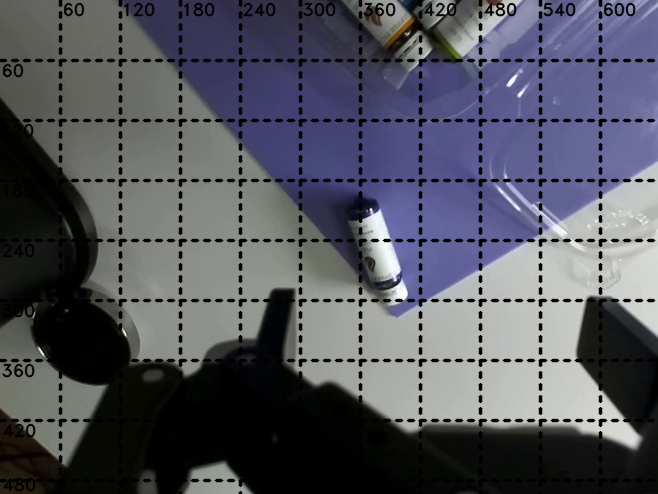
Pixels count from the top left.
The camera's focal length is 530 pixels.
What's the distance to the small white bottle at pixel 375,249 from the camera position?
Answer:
36.9 cm.
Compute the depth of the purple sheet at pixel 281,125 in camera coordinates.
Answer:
36.7 cm.
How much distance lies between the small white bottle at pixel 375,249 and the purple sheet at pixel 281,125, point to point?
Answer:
10.7 cm.
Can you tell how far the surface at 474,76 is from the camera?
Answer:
33.1 cm.
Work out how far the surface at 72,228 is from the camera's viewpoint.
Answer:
42.2 cm.
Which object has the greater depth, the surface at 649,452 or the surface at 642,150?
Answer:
The surface at 642,150.
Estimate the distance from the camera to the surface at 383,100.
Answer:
34.7 cm.
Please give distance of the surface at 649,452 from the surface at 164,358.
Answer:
45.1 cm.
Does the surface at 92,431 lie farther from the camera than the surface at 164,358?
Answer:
Nope.
